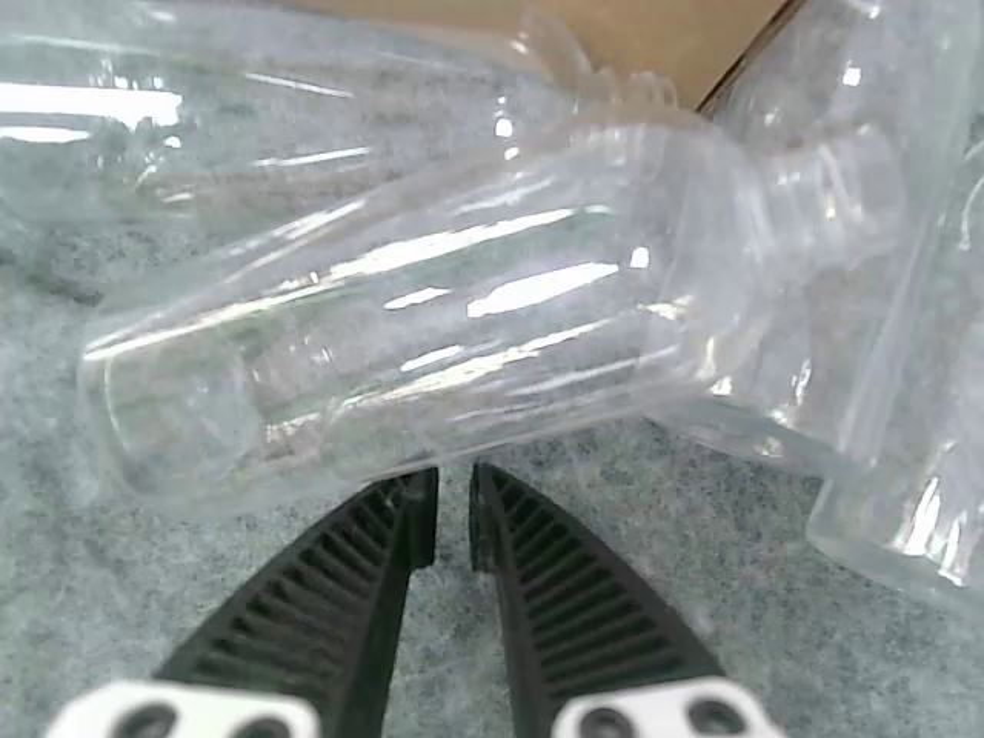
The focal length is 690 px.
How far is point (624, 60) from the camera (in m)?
0.132
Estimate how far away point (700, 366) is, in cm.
12.6
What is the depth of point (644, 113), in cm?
13.1
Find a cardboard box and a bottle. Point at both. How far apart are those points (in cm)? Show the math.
Cardboard box: at (698, 42), depth ≈ 12.4 cm
Bottle: at (565, 277), depth ≈ 12.2 cm
Difference in the image plane ≈ 4.8 cm
Depth difference = 12.4 - 12.2 = 0.2 cm
Straight-line distance = √(difference in the image plane² + depth difference²) = √(4.8² + 0.2²) = 4.8 cm
